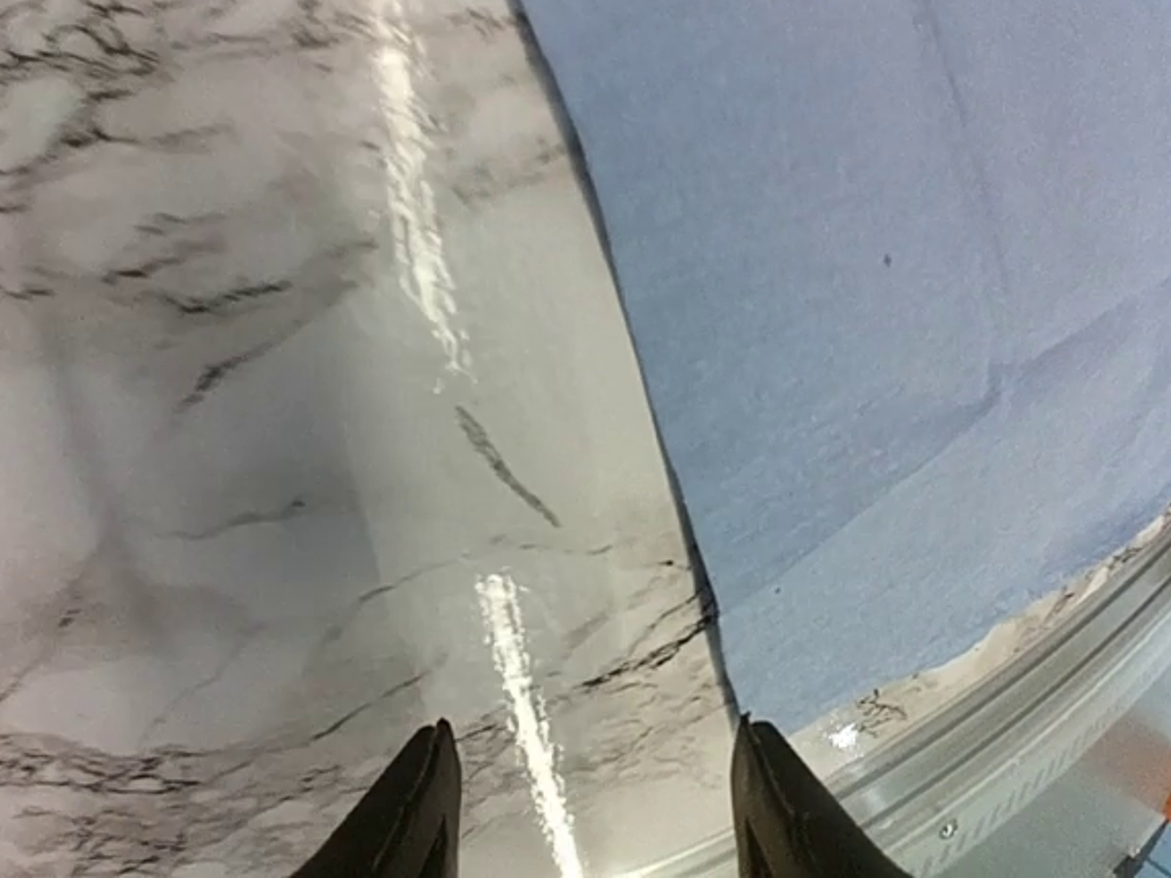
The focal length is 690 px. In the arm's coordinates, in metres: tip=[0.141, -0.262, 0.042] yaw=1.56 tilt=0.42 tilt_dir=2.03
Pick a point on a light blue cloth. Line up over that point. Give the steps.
Light blue cloth: pixel (907, 140)
Spot straight below the gripper: (526, 640)
Error right in the image ≈ 0.089 m
Error up in the image ≈ 0.095 m
Image right, in the arm's axes = (cos(yaw), sin(yaw)) = (cos(1.56), sin(1.56)) = (0.011, 1.000)
Image up, in the arm's axes = (-sin(yaw), cos(yaw)) = (-1.000, 0.011)
Move = error right × image right + error up × image up = 0.089 × (0.011, 1.000) + 0.095 × (-1.000, 0.011) = (-0.094, 0.090) m
New position = tip + move = (0.141, -0.262) + (-0.094, 0.090) = (0.047, -0.172) m
Distance to move = √((-0.094)² + 0.090²) = 0.130 m
Lined up before the move (within 0.02 m)? 0.130 ≥ 0.02, so no
